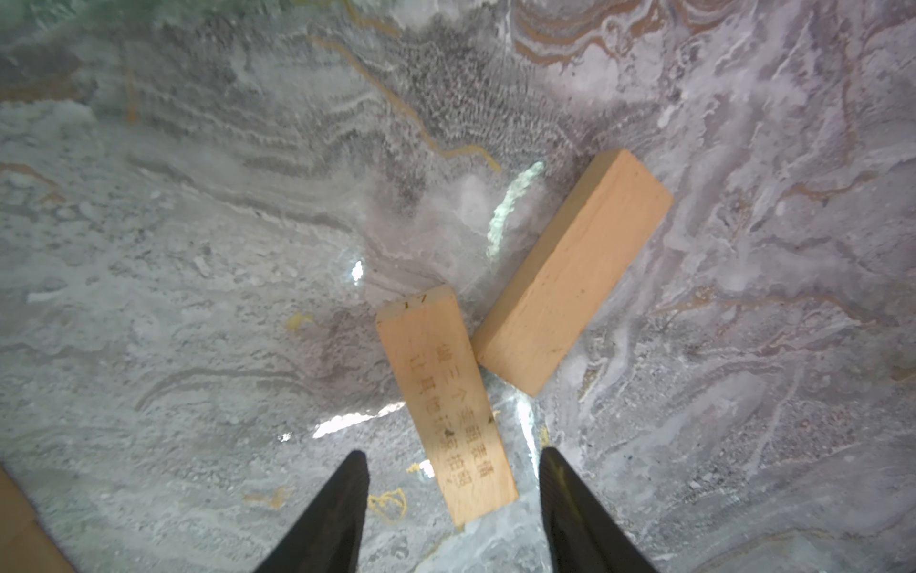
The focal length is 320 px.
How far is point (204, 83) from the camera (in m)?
0.085
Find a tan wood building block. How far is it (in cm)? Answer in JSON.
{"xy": [421, 325], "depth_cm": 9.4}
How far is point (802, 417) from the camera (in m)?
0.151
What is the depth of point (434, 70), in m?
0.094
